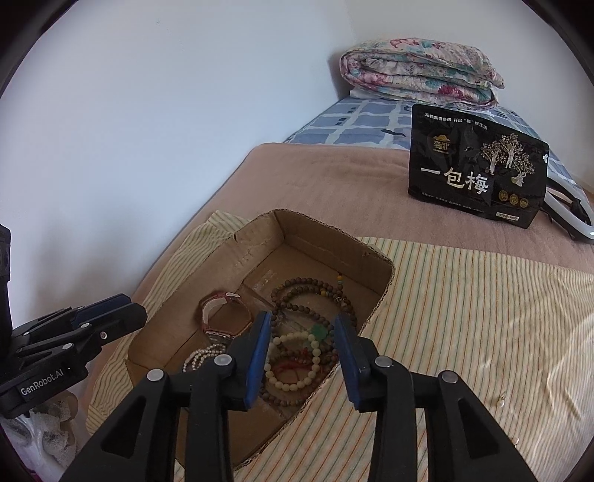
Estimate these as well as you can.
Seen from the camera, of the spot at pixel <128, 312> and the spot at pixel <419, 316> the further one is the spot at pixel <419, 316>.
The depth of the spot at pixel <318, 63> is 66.9 cm.
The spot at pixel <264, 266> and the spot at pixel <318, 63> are 88.3 cm apart.
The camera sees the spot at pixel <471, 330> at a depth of 18.2 cm.
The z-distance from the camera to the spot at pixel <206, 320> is 25.1 cm.
